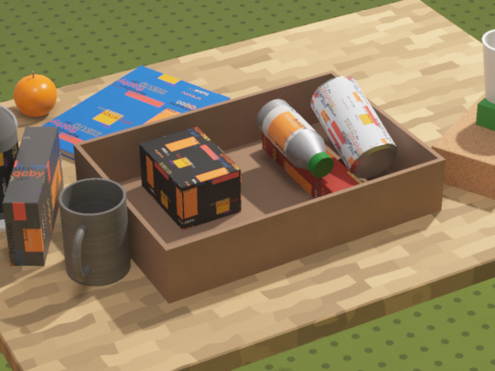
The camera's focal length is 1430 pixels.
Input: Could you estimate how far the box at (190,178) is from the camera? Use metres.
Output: 1.72
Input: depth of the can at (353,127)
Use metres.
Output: 1.77
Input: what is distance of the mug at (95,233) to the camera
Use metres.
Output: 1.62
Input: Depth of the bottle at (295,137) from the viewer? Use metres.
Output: 1.77
